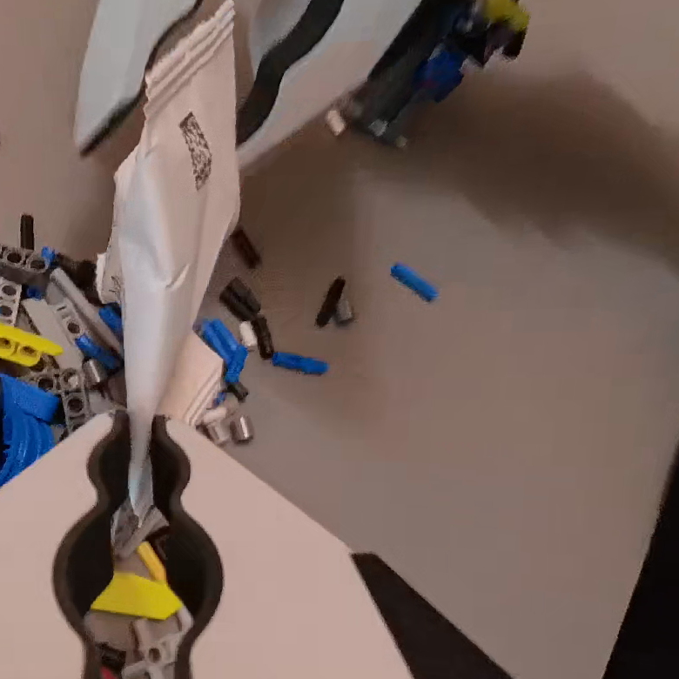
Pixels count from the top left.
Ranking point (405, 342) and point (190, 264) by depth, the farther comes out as point (405, 342).
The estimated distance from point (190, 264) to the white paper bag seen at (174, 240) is 0.8 cm.
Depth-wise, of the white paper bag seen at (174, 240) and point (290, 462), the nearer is the white paper bag seen at (174, 240).
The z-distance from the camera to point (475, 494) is 32.4 cm.
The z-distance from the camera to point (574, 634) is 32.6 cm.
